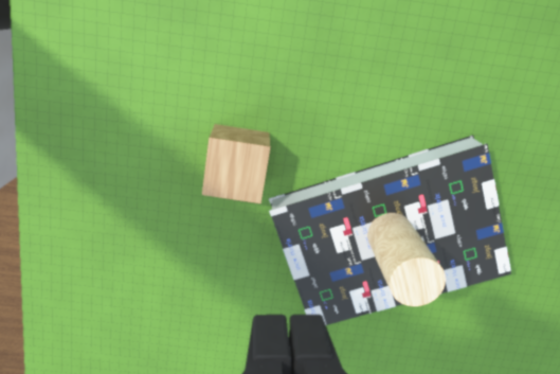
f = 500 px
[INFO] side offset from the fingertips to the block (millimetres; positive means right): -22
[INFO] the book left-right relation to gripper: right
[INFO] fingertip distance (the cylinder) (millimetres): 222
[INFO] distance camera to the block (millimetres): 387
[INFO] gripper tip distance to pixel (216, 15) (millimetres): 312
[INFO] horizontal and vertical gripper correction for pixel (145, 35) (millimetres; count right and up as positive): [-95, 73]
